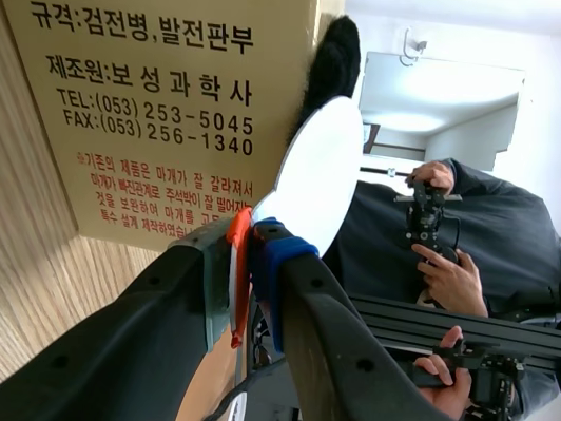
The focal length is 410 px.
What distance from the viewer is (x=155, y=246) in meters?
0.178

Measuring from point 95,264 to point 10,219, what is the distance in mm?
64

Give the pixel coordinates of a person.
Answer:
[491, 237]

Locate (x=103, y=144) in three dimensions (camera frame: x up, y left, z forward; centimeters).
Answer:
(2.4, 6.5, 15.2)

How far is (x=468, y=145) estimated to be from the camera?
2.721 metres

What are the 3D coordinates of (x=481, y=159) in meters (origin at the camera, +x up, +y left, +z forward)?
(0.322, -1.278, 2.603)

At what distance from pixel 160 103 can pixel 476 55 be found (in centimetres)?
270.9

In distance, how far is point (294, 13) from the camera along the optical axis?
0.110 meters

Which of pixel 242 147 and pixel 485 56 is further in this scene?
pixel 485 56

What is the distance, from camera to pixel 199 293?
93mm

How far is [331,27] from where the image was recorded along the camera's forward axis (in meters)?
0.140

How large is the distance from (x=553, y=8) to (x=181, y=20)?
8.621ft

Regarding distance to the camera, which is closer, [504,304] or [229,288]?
[229,288]

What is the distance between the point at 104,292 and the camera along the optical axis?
22.6cm

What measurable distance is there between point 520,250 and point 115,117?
37.48 inches

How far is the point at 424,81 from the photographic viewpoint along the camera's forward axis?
257.7 centimetres

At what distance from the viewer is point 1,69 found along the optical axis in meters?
0.139

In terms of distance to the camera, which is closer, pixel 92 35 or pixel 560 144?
pixel 92 35

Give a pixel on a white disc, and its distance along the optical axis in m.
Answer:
(317, 174), 0.157 m
